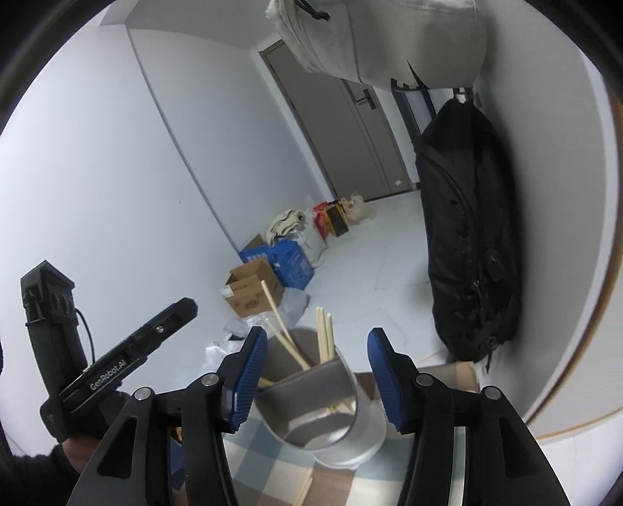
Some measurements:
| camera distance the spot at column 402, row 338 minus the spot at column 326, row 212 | -0.98 m |
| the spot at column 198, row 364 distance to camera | 1.04 m |
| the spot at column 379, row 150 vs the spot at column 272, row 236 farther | the spot at column 379, row 150 |
